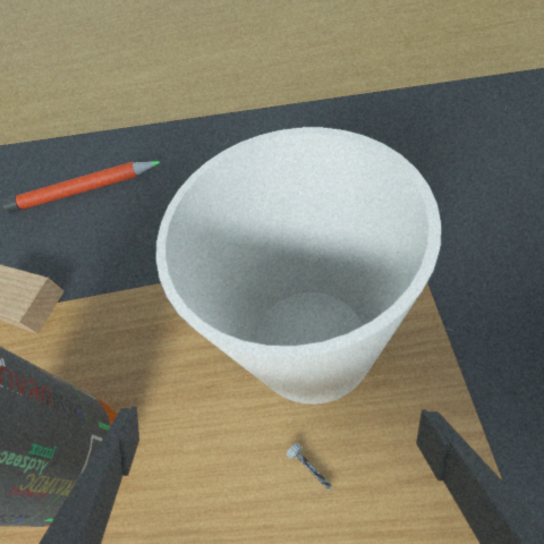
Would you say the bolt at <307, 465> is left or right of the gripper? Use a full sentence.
Relative to the end effector, the bolt at <307, 465> falls on the right.

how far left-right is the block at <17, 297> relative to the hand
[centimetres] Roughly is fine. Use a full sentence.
The lateral offset of the block at <17, 297> from the gripper fingertips is 14 cm to the left.

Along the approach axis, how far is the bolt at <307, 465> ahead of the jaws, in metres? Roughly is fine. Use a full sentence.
The forward offset of the bolt at <307, 465> from the gripper's fingertips along the approach axis is 0.02 m.

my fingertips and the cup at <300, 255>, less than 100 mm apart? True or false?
True.

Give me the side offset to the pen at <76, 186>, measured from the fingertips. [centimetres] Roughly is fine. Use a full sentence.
I need to move sideways to line up with the pen at <76, 186>, and the move is 13 cm to the left.

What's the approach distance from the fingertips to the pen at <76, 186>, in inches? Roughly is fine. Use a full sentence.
Along the gripper's pointing direction, the pen at <76, 186> lies ahead of the fingertips by 7 in.

